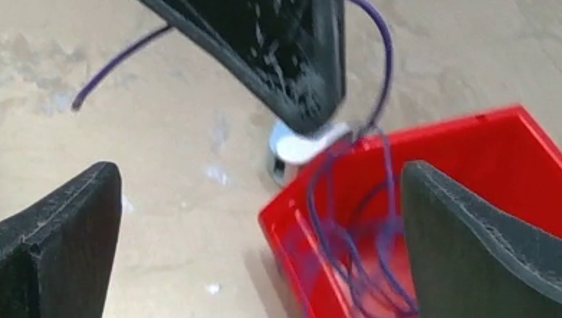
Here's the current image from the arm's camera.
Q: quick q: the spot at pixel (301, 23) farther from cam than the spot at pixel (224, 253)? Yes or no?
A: no
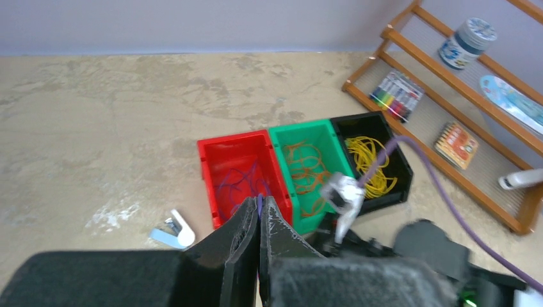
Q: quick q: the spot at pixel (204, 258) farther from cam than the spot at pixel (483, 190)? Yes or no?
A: no
